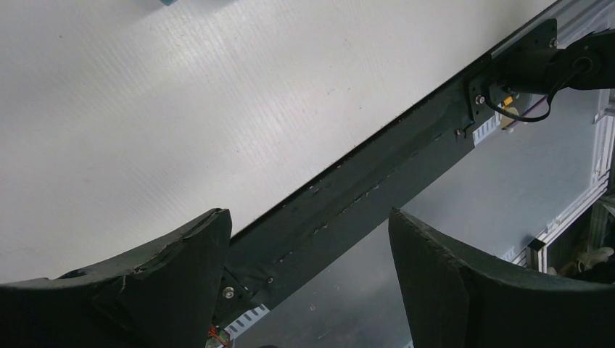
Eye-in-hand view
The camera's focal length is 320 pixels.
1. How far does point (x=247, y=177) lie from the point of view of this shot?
Around 34 cm.
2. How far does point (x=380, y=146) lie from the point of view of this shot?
Around 42 cm.
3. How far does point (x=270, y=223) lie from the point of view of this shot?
Around 38 cm.
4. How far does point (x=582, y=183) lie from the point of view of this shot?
Around 77 cm.
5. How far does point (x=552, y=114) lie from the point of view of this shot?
Around 60 cm.
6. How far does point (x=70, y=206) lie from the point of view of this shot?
Around 28 cm.
